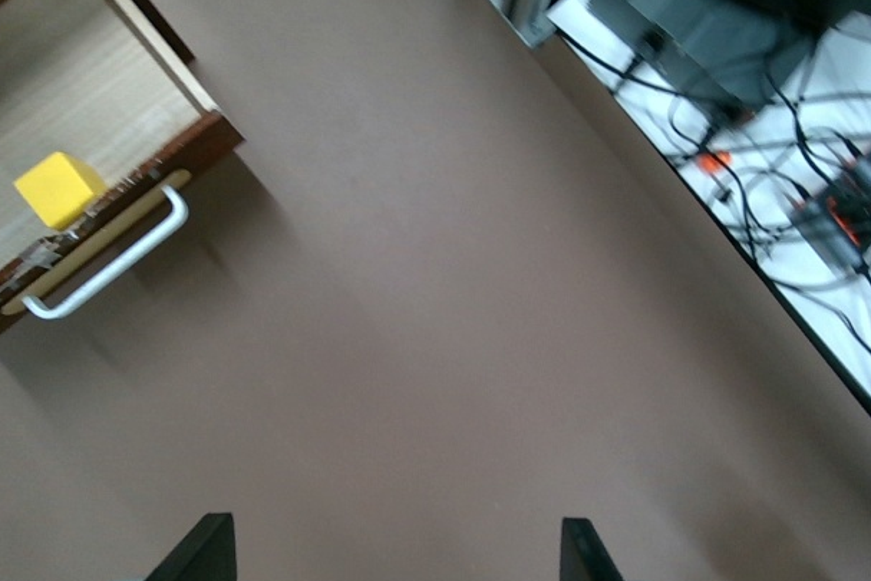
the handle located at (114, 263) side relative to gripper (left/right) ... left
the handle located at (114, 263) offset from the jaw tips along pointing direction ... 0.341 meters
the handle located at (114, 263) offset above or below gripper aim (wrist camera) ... up 0.080 meters
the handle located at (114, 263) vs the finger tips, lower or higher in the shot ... higher
